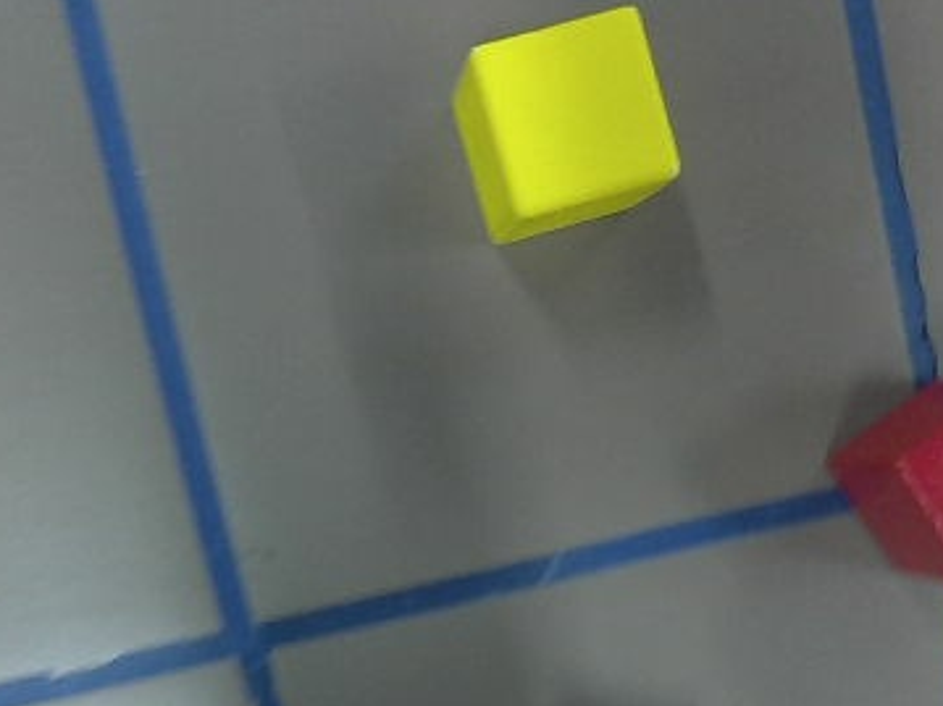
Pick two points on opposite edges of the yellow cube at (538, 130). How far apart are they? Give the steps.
Real span ≈ 5.8 cm
Opposite edges: (468, 151), (662, 96)
Span in pixels = √((662 − 468)² + (151 − 96)²) = 202 px
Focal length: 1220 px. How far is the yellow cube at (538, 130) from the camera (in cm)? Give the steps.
Depth = focal length × real span / span in pixels = 1220 × 5.8 / 202 = 35.0 cm
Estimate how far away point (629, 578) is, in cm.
40.5
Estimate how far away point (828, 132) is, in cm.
39.9
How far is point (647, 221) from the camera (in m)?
0.396
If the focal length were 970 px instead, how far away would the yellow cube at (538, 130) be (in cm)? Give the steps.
Depth = focal length × real span / span in pixels = 970 × 5.8 / 202 = 27.9 cm
